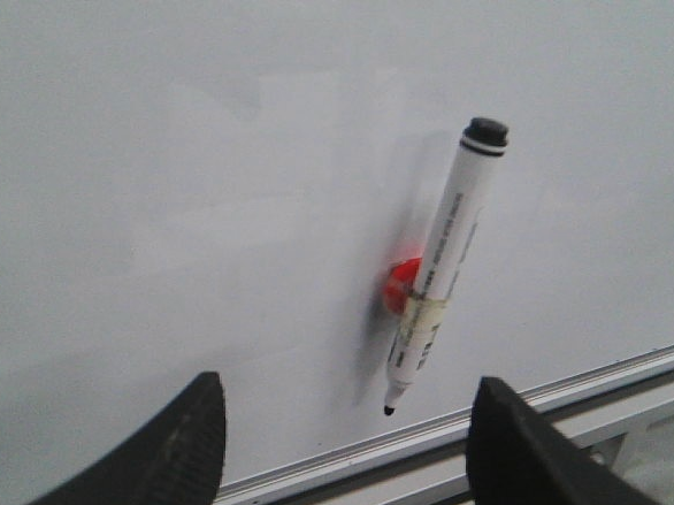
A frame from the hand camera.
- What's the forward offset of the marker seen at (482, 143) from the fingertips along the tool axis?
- Depth-wise, along the approach, the marker lies in front of the fingers by 9.1 cm.
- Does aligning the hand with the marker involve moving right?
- yes
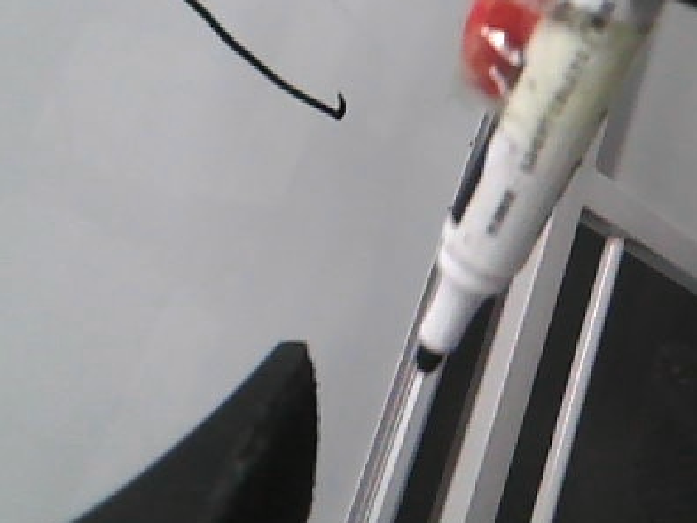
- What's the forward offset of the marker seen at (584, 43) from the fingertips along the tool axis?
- Depth-wise, along the approach, the marker seen at (584, 43) lies in front of the fingers by 1.7 cm.
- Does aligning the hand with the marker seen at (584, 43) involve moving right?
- yes
